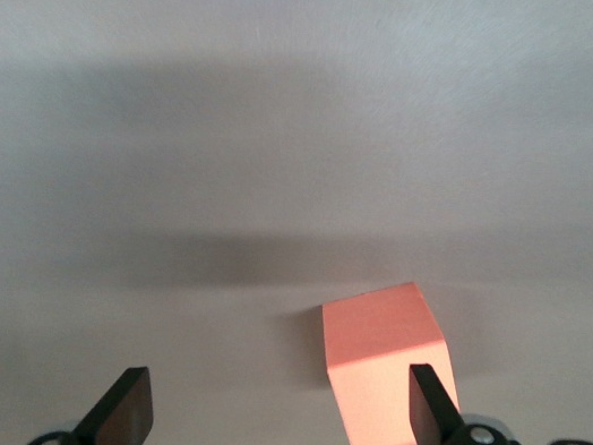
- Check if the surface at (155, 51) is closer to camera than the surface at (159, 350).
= Yes
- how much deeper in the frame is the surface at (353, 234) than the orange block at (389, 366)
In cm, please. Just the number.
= 4.0
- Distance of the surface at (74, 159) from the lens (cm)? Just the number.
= 24.3
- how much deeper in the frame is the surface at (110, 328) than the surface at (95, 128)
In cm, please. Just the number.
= 4.2
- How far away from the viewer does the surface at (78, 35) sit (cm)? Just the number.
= 22.1
